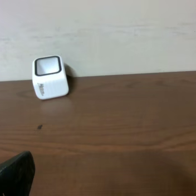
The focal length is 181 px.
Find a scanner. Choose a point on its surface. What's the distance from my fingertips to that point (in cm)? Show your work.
Where the fingertips would meet: pixel (121, 165), depth ≈ 9.5 cm
Scanner: pixel (49, 76), depth ≈ 47.4 cm
Ahead = object depth - fingertip depth = 47.4 - 9.5 = 37.9 cm
Right of the fingertips ≈ -18.8 cm
Down from the fingertips ≈ -9.5 cm
Total distance = √(ahead² + right² + down²) = √(37.9² + (-18.8)² + (-9.5)²) = 43.4 cm
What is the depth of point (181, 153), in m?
0.312
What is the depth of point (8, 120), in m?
0.430
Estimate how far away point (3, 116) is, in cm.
44.5
